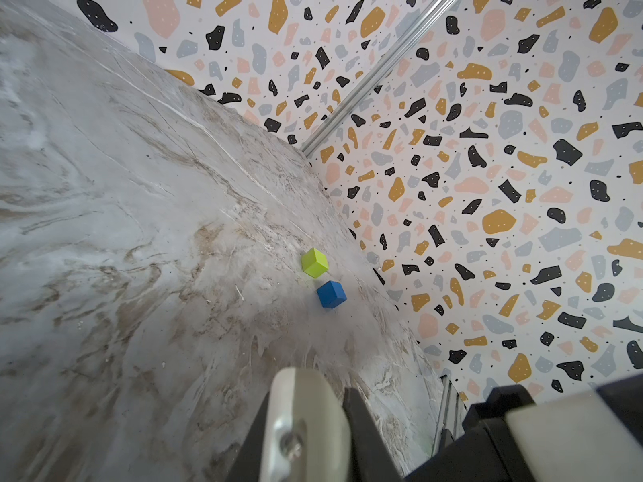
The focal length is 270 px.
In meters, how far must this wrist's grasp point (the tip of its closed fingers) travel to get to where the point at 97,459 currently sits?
0.142

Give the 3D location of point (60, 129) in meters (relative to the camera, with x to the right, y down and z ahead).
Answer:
(-0.237, -0.094, 0.239)

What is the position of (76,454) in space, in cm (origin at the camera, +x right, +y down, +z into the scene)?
(-13.3, 10.7, 13.5)

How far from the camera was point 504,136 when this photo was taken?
26.74 inches

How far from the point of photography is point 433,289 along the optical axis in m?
0.726

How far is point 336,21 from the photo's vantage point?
610 mm

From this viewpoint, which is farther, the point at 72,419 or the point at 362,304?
the point at 362,304

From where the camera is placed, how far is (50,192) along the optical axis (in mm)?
201

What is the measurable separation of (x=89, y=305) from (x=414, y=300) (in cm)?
70.8

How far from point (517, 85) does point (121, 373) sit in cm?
87.9

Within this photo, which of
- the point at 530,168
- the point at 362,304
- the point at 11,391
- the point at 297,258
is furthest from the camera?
the point at 530,168

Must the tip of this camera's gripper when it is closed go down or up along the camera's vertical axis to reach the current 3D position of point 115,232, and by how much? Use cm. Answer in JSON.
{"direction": "up", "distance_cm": 6.1}

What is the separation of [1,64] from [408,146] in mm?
751

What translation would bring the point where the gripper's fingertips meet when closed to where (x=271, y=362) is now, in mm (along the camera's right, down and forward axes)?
(-47, 64, 184)

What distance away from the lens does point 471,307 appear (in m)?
0.688

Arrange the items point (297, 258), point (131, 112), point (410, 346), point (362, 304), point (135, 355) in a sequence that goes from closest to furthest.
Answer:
point (135, 355) < point (131, 112) < point (297, 258) < point (362, 304) < point (410, 346)

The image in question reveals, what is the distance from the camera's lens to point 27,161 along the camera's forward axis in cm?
20.1

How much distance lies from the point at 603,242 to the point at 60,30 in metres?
0.969

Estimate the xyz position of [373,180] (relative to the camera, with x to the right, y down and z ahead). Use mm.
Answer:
(148, -162, 807)

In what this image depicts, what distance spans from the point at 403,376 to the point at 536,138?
0.587 metres

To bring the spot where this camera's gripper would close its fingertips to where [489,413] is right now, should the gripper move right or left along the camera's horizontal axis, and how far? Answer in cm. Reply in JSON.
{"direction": "right", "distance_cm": 9.0}

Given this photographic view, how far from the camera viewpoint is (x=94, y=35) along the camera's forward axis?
359 mm

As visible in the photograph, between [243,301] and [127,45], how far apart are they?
17.51 inches

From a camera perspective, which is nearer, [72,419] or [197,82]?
[72,419]

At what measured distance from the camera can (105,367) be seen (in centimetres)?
16.6

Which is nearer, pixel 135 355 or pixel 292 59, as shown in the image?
pixel 135 355

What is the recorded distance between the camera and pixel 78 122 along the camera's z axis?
0.258 m
